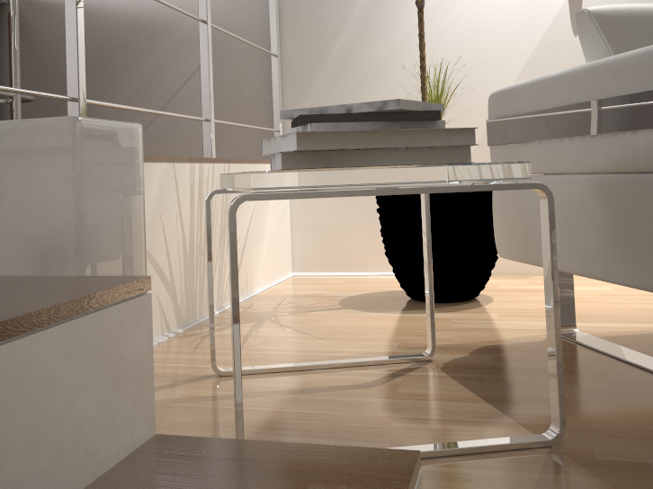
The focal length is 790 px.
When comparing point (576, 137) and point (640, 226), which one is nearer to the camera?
point (640, 226)

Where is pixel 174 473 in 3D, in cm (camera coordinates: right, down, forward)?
(-13, 19, 67)

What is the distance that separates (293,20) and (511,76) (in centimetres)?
86

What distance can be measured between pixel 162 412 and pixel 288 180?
20.9 inches

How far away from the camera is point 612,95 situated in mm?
1339

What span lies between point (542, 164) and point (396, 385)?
526 millimetres

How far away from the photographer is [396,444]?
1.19m

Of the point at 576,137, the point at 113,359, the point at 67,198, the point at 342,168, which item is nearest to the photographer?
the point at 113,359

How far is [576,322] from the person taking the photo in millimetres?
2046

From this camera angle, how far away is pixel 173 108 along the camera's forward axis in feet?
10.4

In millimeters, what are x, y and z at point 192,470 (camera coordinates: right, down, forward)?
(-113, 186, 679)

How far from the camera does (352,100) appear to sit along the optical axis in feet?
9.87

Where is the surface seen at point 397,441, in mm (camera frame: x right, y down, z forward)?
(101, 283, 1200)

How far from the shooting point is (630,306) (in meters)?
2.24

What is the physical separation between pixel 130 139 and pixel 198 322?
1117 millimetres

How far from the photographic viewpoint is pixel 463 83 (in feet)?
9.55

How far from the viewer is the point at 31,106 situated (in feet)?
10.9

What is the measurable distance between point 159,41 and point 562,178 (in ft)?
6.93

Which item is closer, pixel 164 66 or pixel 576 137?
pixel 576 137

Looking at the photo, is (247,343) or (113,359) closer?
(113,359)

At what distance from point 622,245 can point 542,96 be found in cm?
37

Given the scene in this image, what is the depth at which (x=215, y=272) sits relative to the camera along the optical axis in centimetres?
231

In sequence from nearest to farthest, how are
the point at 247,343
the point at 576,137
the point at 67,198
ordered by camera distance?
the point at 67,198, the point at 576,137, the point at 247,343
